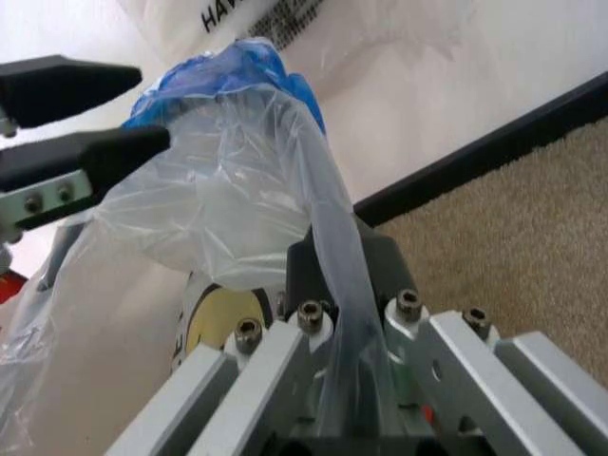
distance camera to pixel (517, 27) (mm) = 329
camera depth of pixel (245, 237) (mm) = 155
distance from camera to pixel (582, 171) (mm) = 368
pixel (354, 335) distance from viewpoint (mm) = 96
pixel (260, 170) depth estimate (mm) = 146
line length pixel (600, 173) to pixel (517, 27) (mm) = 167
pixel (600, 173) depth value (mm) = 357
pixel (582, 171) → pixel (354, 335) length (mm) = 430
